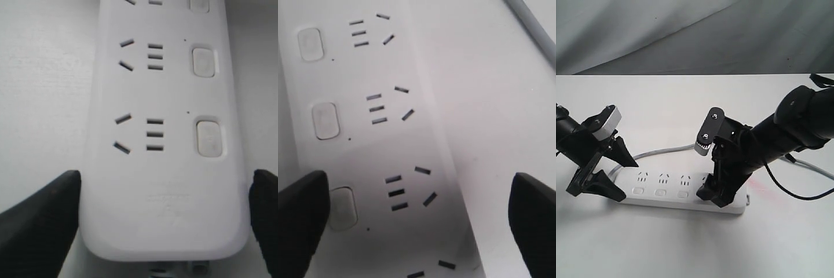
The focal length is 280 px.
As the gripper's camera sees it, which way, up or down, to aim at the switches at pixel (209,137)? Up, in the camera frame.
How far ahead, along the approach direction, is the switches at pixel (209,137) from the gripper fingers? 1.1cm or so.
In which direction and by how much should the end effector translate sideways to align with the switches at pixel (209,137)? Something like 1.7cm to the right.
